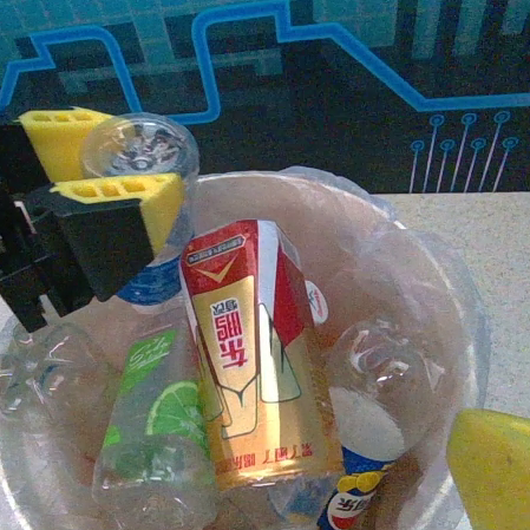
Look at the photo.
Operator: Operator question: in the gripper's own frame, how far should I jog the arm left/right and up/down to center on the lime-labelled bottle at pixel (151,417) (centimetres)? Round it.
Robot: Left: 3cm and down: 10cm.
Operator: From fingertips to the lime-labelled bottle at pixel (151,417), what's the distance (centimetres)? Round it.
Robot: 15cm.
